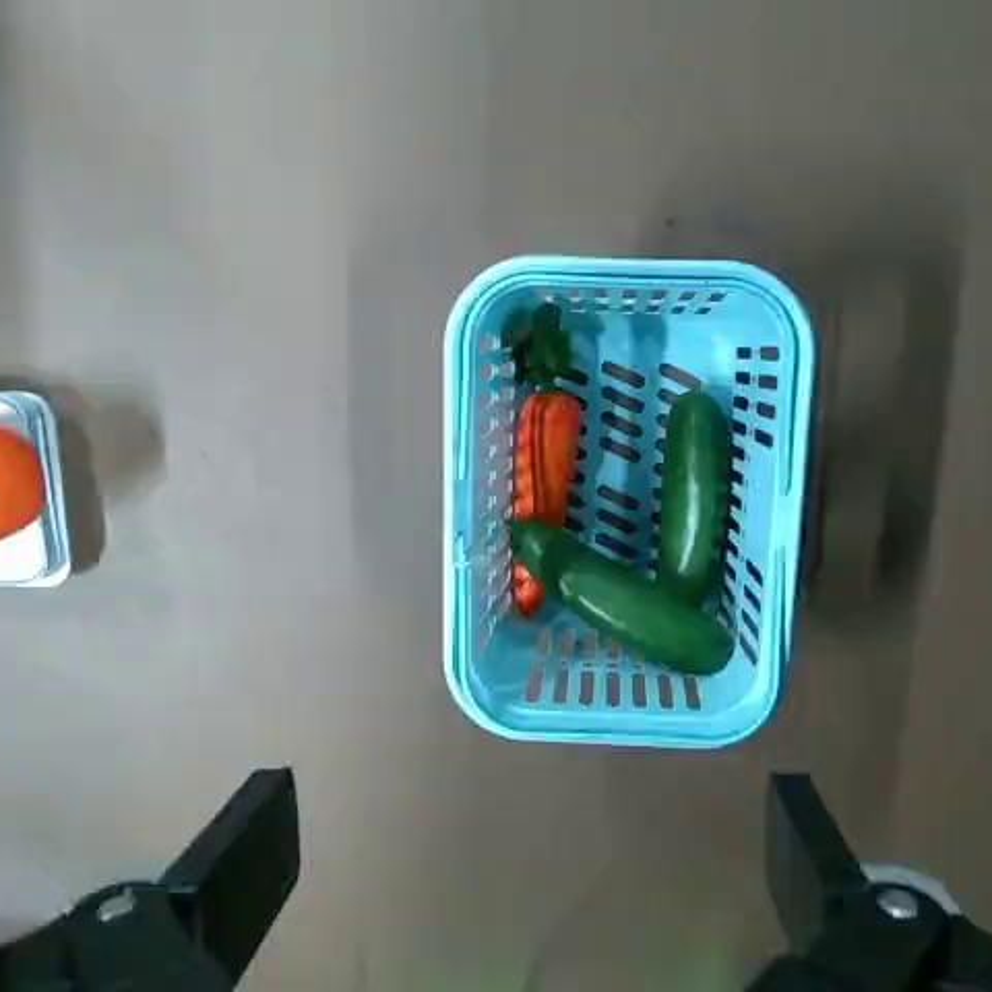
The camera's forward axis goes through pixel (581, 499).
**Assuming the axes x right, y down, z forward, what is the location of the dark green cucumber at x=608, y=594 in meters relative to the camera?**
(0.018, 0.062, 0.526)

